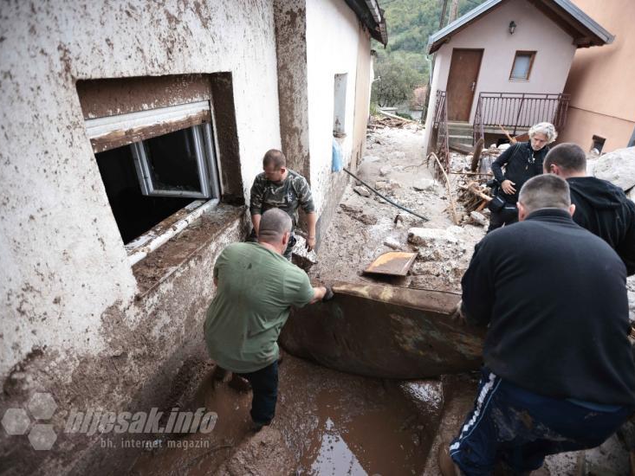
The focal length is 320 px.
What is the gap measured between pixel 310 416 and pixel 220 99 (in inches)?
114

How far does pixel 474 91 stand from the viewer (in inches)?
493

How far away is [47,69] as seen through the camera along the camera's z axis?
4.60 feet

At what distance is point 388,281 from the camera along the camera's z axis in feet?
14.3

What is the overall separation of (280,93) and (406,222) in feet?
12.2

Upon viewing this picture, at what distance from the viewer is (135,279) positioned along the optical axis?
211 centimetres

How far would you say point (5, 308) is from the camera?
1.33 meters

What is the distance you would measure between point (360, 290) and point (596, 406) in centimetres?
146

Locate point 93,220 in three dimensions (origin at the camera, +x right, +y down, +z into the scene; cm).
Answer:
(-120, -9, 173)

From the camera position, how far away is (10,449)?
1.43 meters

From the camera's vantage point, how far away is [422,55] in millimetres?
38527

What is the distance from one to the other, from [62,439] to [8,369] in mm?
594

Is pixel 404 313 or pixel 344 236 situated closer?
pixel 404 313

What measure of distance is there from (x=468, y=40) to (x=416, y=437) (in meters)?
13.8

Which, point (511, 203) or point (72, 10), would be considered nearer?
point (72, 10)

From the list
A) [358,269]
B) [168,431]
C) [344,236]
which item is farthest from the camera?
[344,236]

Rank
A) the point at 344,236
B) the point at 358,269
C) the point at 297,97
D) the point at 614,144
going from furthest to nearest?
the point at 614,144 > the point at 344,236 > the point at 358,269 > the point at 297,97

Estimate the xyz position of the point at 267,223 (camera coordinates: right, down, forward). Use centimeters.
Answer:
(-33, -9, 210)

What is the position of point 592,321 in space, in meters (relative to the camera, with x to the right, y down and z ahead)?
(1.21, 0.37, 1.39)

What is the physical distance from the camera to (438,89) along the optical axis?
12.6 meters

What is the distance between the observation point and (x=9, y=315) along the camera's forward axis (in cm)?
135

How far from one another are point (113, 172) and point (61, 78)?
279 centimetres

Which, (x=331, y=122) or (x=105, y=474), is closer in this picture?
(x=105, y=474)
